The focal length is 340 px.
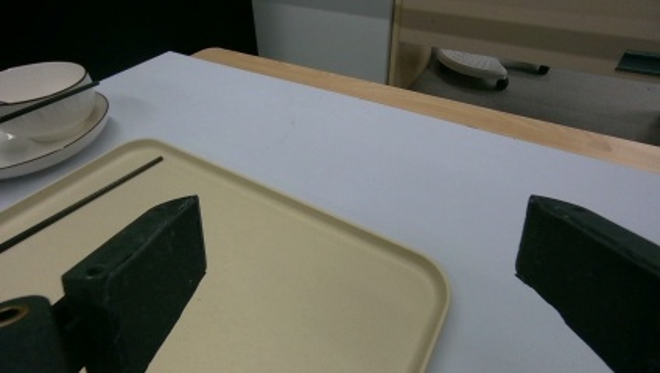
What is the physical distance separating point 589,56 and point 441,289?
1.263 metres

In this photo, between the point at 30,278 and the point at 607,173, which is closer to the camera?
the point at 30,278

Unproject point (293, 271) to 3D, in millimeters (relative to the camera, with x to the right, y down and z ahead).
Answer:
(-27, 64, 259)

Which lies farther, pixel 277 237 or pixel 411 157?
pixel 411 157

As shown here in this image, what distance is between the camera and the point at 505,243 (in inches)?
10.84

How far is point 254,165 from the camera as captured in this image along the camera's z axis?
0.360 m

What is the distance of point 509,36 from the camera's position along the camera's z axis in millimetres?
1182

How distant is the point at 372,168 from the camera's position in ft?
1.150

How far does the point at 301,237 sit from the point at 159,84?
0.387m

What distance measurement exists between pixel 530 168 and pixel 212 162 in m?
0.326

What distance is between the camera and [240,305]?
0.785 feet

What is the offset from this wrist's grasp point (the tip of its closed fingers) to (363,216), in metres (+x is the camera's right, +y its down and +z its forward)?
(0.022, 0.018, 0.189)

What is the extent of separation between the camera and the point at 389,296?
24.1 cm

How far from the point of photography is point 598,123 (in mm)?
1398

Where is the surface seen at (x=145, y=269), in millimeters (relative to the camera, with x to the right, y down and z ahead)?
(-36, 16, 66)

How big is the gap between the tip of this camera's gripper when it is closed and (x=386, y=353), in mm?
141

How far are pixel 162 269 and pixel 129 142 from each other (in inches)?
14.39

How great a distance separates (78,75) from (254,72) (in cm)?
25.5

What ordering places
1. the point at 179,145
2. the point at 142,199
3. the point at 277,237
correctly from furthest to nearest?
1. the point at 179,145
2. the point at 142,199
3. the point at 277,237

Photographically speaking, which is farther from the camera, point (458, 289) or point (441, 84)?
point (441, 84)

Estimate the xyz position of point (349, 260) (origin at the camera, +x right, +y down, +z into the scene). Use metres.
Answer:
(0.016, 0.057, 0.264)

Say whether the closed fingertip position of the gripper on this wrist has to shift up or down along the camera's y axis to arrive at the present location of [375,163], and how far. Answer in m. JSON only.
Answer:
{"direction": "up", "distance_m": 0.033}

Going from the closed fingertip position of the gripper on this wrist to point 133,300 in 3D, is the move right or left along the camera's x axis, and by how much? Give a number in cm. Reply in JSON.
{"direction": "left", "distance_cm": 4.6}

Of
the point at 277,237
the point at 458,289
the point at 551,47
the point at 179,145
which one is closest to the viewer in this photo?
the point at 458,289

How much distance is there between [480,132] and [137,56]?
1.140 metres

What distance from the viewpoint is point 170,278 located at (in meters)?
0.076

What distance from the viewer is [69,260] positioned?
273mm
